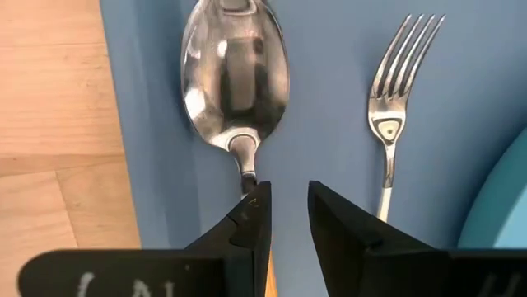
Relative to the gripper, the spoon at pixel <235, 82> is on the left.
In the image, the fork at pixel <391, 124> is, relative to the spoon at pixel <235, 82>, on the right.
